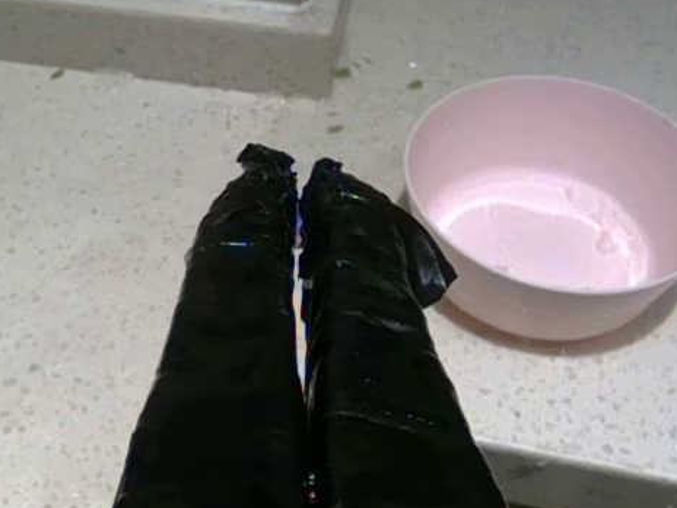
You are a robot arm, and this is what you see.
From the camera, how far is the spot at 60,127? Round it. About 0.47 m.
the camera and the spot at 530,82 less than 0.9 m apart? Yes.
Is it the case that the spot at 21,235 lies farther from the camera than the spot at 228,92? No.
For this image, determine the depth of the spot at 661,346. Round it. About 0.41 m.
How far off is the spot at 670,324 from whoever took this picture? Round it. About 0.42 m.
So how far away from us is the spot at 330,108 in this picture? Round it. About 0.49 m.
How far off is the spot at 228,92 from the spot at 530,82? Round it. About 0.15 m.
